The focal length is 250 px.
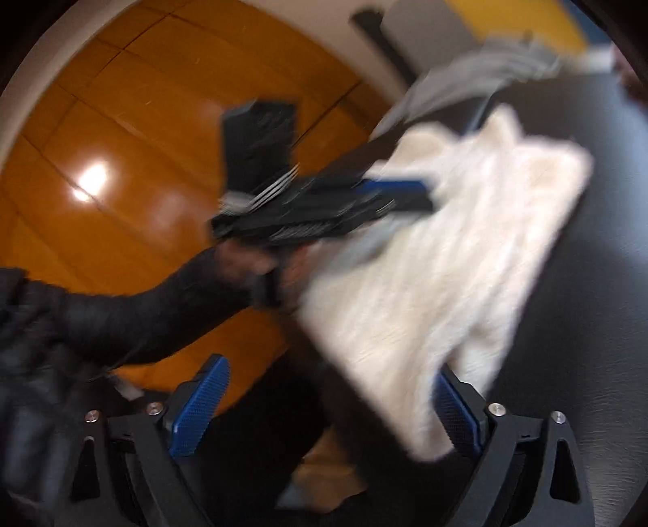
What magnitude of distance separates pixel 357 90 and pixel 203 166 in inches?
39.16

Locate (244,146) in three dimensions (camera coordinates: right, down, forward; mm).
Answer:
(-54, -95, 148)

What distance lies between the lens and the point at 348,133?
3.933 ft

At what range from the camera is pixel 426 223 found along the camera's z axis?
177 mm

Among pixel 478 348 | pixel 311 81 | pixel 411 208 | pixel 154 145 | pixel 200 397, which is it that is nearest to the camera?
pixel 200 397

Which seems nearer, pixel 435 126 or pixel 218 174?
pixel 435 126

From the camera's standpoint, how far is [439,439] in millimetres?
105

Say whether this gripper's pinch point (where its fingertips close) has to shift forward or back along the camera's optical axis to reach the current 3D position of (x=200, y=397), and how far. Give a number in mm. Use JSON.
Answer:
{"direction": "back", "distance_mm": 47}

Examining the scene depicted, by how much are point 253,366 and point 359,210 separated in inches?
53.22

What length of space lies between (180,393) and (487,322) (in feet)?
0.492

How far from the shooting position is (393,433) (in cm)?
13.2

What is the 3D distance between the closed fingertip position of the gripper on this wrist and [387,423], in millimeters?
67

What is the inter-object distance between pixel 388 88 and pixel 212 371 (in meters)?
1.731

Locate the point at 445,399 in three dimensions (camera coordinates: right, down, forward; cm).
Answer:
(5.3, 4.9, 9.1)

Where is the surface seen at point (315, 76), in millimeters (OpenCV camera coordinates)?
(-44, -1222, 1086)

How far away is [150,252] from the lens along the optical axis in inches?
39.91

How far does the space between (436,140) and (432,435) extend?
285 millimetres

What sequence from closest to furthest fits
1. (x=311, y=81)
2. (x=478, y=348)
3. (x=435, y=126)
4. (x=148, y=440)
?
(x=148, y=440)
(x=478, y=348)
(x=435, y=126)
(x=311, y=81)

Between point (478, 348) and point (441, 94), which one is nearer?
point (478, 348)

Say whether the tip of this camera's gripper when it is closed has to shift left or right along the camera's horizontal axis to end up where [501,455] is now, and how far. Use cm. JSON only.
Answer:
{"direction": "right", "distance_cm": 4.9}

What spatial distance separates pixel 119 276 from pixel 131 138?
0.722 m

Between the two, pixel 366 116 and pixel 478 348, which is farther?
pixel 366 116

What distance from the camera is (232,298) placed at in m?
0.277

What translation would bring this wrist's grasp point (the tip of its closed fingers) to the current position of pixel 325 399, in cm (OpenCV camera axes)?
(0.1, 6.3, 7.4)

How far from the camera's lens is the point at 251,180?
0.167 m

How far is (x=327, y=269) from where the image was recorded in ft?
0.781

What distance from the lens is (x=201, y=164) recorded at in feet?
3.340
